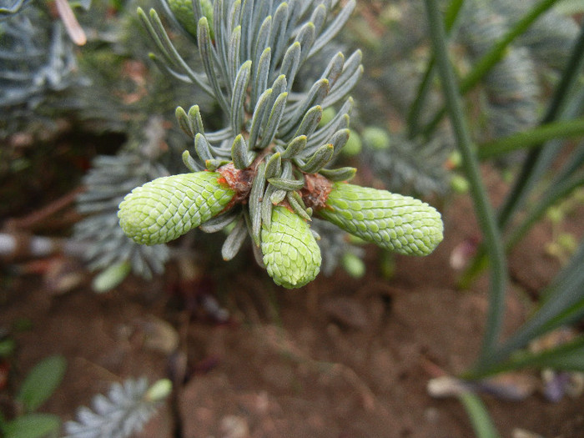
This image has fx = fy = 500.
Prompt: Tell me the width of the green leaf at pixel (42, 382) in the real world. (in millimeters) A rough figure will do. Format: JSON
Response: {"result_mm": 11}

